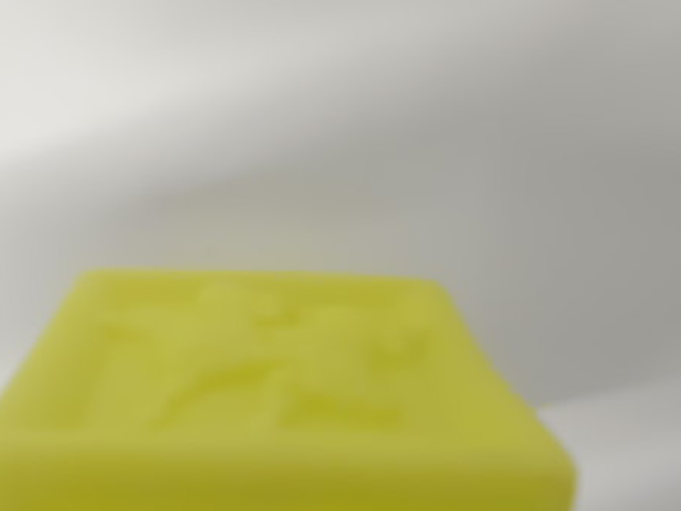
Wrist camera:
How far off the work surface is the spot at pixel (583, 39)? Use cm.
0.0 centimeters.
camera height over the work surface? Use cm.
15.1 centimeters.
